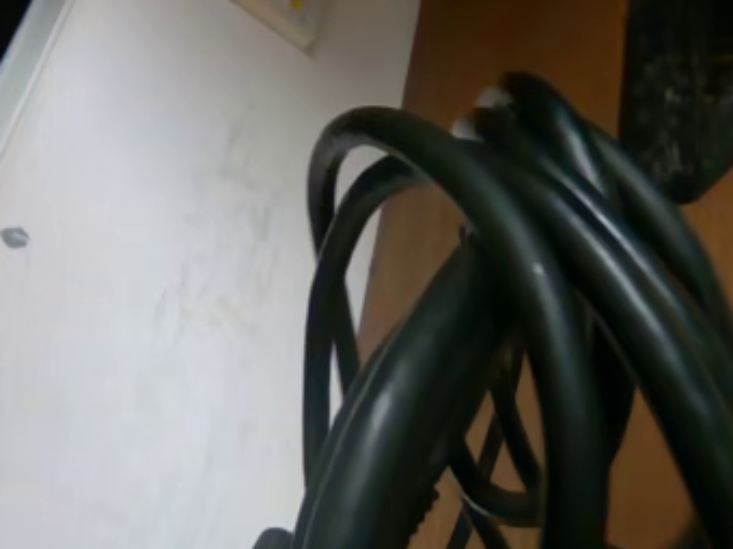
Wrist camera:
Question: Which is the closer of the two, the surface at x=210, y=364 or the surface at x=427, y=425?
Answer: surface at x=427, y=425

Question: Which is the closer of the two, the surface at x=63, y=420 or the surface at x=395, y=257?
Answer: surface at x=63, y=420

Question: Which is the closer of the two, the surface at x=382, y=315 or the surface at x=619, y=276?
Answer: surface at x=619, y=276

